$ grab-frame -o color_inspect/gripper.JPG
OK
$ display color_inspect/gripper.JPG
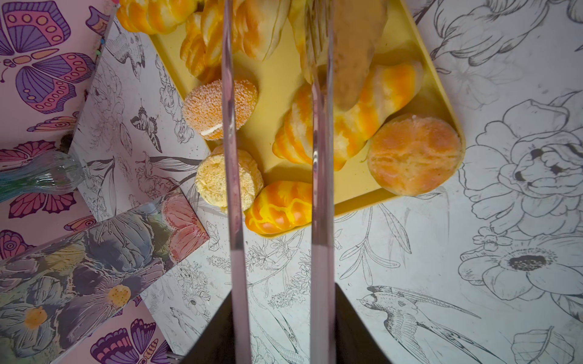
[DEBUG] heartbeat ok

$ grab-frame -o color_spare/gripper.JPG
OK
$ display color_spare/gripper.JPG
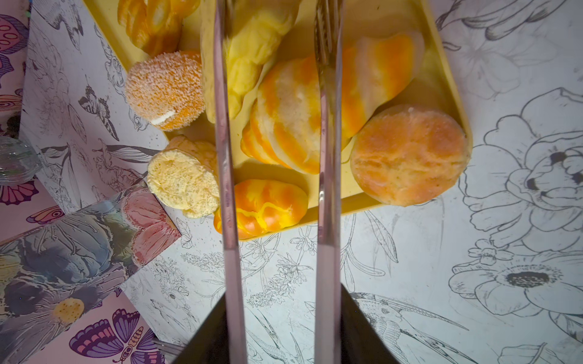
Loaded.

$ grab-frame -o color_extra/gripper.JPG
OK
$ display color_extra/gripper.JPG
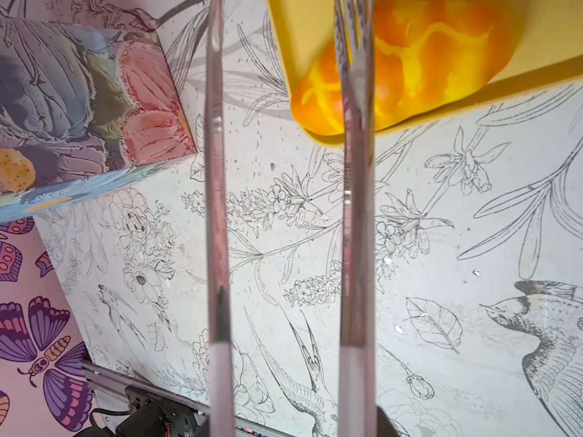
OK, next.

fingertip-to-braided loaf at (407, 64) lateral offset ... right: 55 millimeters
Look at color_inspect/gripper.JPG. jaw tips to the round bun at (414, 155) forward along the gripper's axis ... 90 millimeters
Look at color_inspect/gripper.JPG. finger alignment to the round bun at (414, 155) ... right: 99 millimeters, then up: 32 millimeters
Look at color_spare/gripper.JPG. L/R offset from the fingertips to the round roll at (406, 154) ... right: 72 millimeters
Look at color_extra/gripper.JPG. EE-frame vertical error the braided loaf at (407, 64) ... up: 83 millimeters
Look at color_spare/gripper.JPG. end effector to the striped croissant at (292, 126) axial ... 77 millimeters
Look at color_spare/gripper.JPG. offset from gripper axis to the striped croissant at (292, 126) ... right: 3 millimeters, then up: 55 millimeters
